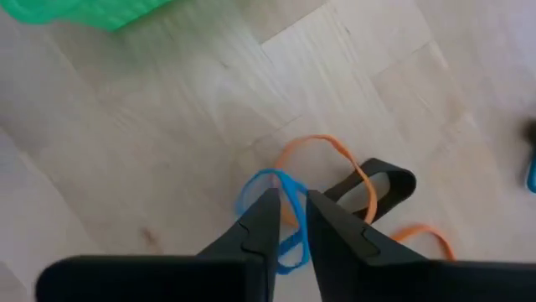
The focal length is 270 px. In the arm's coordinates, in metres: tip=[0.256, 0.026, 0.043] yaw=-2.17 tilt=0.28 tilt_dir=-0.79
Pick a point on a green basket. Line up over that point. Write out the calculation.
Green basket: at (103, 13)
Where the gripper would land: (283, 175)
Error right in the picture ≈ -0.081 m
Error up in the picture ≈ 0.076 m
Picture right, in the arm's axes = (cos(yaw), sin(yaw)) = (cos(-2.17), sin(-2.17)) = (-0.564, -0.826)
Picture up, in the arm's axes = (-sin(yaw), cos(yaw)) = (0.826, -0.564)
Move = error right × picture right + error up × picture up = -0.081 × (-0.564, -0.826) + 0.076 × (0.826, -0.564) = (0.108, 0.024) m
New position = tip + move = (0.256, 0.026) + (0.108, 0.024) = (0.364, 0.050) m
Length of the move = √(0.108² + 0.024²) = 0.111 m
Lined up before moving (within 0.02 m)? 0.111 ≥ 0.02, so no
